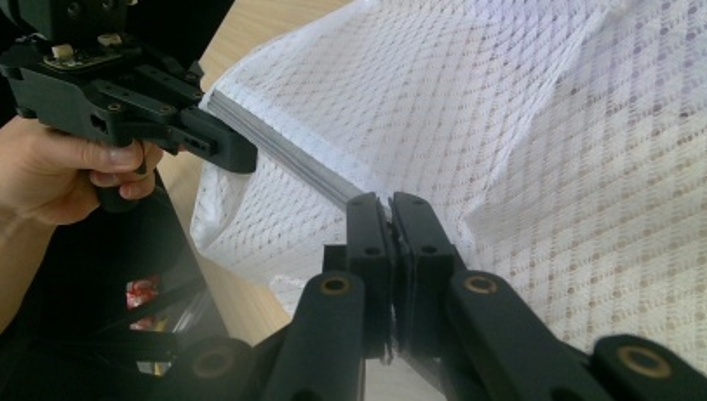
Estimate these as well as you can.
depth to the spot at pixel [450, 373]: 2.8 inches
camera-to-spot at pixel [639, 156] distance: 4.8 inches
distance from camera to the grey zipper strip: 6.0 inches
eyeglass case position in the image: no eyeglass case in view
